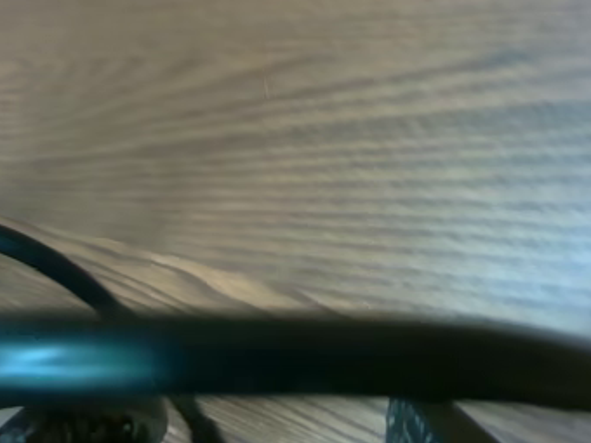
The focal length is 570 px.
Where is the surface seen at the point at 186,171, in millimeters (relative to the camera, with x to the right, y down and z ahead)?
(-62, -29, 318)

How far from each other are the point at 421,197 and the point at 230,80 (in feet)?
0.434

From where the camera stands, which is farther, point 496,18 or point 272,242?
point 272,242

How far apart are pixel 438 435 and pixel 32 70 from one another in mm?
433

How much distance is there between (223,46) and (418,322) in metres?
0.190

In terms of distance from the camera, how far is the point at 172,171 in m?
0.323

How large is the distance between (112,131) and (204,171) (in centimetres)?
8.7

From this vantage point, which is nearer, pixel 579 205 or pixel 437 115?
pixel 579 205

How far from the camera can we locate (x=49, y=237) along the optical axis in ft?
1.199

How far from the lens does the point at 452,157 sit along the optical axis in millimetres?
246

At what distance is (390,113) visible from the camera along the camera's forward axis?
0.263m

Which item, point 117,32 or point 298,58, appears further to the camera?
point 117,32

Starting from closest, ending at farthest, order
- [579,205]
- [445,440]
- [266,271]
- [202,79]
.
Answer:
[445,440] < [579,205] < [266,271] < [202,79]

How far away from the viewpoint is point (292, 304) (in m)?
0.269

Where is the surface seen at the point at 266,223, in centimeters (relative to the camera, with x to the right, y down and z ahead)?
(-1.5, 0.0, 28.4)

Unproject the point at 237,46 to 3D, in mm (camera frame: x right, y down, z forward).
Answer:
(-34, -101, 317)

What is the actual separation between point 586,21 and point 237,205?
17.8 centimetres

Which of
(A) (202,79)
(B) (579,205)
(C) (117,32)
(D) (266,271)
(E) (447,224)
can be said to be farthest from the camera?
(C) (117,32)

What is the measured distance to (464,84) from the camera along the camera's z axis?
249 mm

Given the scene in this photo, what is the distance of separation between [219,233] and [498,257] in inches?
5.43

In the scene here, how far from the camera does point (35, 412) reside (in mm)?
71

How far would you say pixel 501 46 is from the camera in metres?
0.244

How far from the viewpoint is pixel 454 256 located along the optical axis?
0.238 meters
